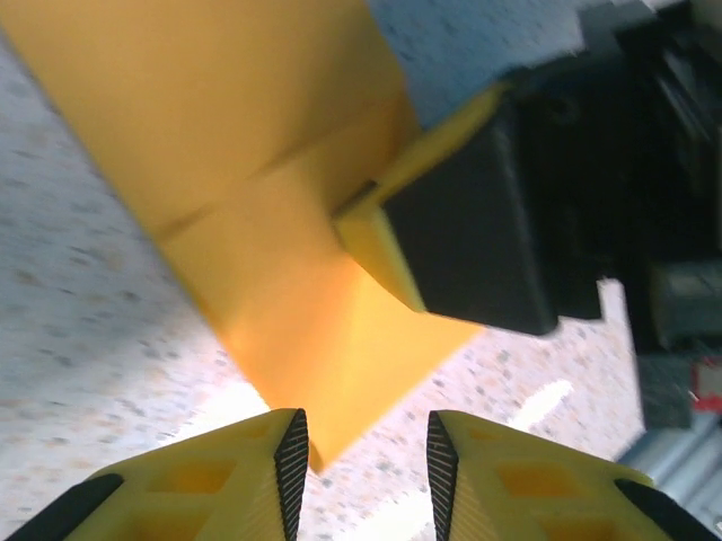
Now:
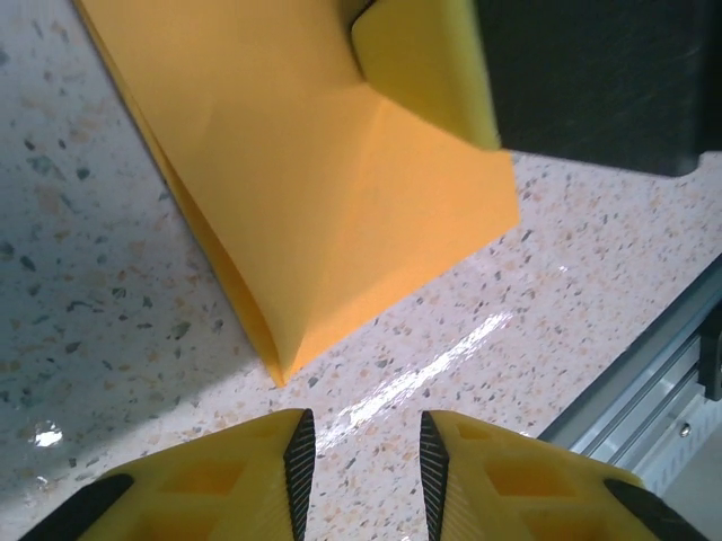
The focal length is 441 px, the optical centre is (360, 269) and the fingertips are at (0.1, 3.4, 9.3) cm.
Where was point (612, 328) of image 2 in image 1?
[608, 426]
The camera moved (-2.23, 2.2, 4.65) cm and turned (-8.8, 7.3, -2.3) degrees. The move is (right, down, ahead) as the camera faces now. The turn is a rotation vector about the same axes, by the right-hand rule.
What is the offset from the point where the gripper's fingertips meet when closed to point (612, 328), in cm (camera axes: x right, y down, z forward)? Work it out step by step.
Same point in image 1: (608, 426)
Lens distortion: small
Corrected for the turn = (608, 426) rotated by (8.8, -7.3, 2.3) degrees = (526, 354)
Parallax in x = 526 - 612 = -86 px
Pixels from centre = 526 - 360 = 166 px
Depth = (focal length × move right - pixels from centre × move ahead) / parallax = (441 × (-2.23) - 166 × 4.65) / (-86) = (-983.43 - 771.9) / (-86) = -1755.33 / (-86) = 20.4 cm
Right of the camera = (x - centre x) × depth / focal length = (612 - 360) × 20.4 / 441 = 11.7 cm
Down from the camera = (y - centre y) × depth / focal length = (328 - 269) × 20.4 / 441 = 2.7 cm
Offset = (right, down, depth) - fingertips = (11.7, 2.7, 20.4) - (0.1, 3.4, 9.3) = (11.6, -0.7, 11.1) cm
Is that point where the fingertips would close? no
